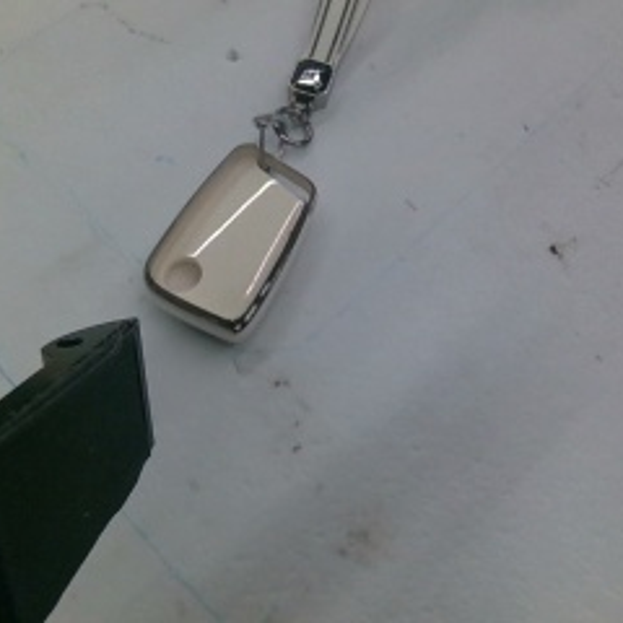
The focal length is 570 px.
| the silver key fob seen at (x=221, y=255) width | 1.6 inches |
